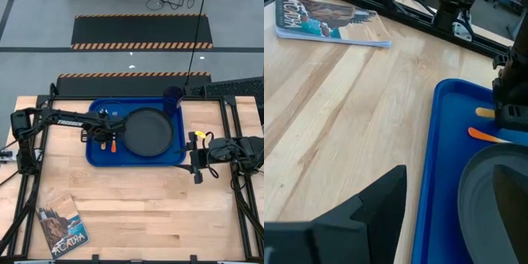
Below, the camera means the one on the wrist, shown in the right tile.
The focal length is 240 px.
The side-to-side move that centers the gripper on the fork at (485, 135) is 9.1 cm right.
